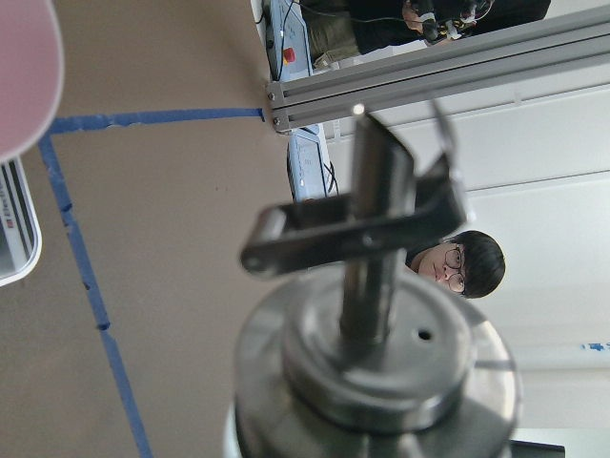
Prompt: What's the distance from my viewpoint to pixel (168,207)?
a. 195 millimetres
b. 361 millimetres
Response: b. 361 millimetres

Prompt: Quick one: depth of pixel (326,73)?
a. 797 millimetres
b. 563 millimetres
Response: b. 563 millimetres

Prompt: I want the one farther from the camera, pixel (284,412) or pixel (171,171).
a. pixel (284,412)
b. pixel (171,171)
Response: b. pixel (171,171)

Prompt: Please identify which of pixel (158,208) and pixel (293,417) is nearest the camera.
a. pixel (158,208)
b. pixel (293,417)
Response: b. pixel (293,417)

